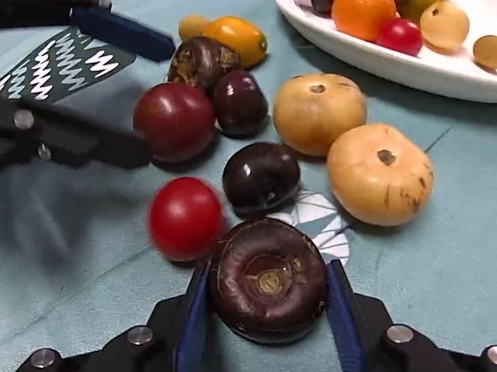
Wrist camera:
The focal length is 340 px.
**Question:** Quick check: width of the red tomato seen at [184, 216]?
**Answer:** 3.0 cm, roughly.

**Question:** Tell me the distance from the viewpoint to the red tomato seen at [184, 216].
**Answer:** Its depth is about 11.4 cm.

**Question:** Depth to the dark brown round fruit seen at [267, 279], please.
**Answer:** 10.7 cm from the camera.

